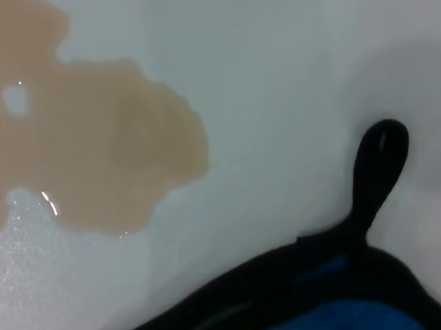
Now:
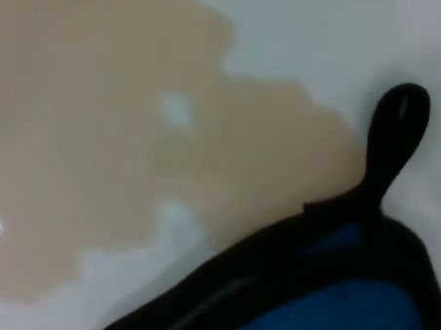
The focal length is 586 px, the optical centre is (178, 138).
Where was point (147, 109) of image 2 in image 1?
out of view
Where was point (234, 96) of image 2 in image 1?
[66, 80]
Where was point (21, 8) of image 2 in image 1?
out of view
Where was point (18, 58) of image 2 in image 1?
out of view
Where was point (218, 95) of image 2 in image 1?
[49, 81]
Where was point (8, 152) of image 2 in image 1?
out of view
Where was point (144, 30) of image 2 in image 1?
out of view
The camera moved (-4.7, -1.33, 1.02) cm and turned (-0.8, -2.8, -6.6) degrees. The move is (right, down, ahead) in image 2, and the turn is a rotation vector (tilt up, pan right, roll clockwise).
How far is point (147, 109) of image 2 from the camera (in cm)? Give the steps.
In image 1: out of view, so can't triangulate
Estimated depth ≈ 20.4 cm
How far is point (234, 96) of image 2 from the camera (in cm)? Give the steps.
In image 1: (66, 80)
Lens distortion: small
Without the rotation = (66, 80) rotated by (0.8, 2.8, 6.6) degrees = (103, 61)
Shift in x = 103 - 234 = -131 px
Pixels from centre = 103 - 178 = -75 px
Depth = (focal length × move right - pixels from centre × move ahead) / shift = (586 × (-4.7) - (-75) × 1.02) / (-131) = (-2754.2 - (-76.5)) / (-131) = -2677.7 / (-131) = 20.4 cm
